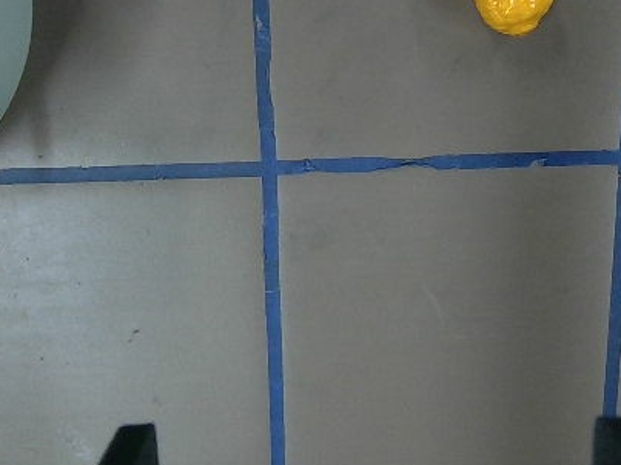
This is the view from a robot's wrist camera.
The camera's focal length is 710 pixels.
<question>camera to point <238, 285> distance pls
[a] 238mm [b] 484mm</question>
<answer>b</answer>
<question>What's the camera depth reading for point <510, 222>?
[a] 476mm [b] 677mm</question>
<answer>a</answer>
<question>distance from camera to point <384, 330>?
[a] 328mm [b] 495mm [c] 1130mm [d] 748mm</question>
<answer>b</answer>
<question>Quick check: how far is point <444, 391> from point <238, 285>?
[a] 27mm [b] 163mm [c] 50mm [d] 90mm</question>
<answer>b</answer>
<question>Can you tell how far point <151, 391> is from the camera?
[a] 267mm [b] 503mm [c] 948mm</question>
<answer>b</answer>
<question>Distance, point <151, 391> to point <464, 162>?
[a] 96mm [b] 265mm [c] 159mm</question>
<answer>b</answer>
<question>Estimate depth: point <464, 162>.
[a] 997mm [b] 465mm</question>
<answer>b</answer>
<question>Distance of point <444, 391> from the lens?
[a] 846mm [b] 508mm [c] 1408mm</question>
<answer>b</answer>
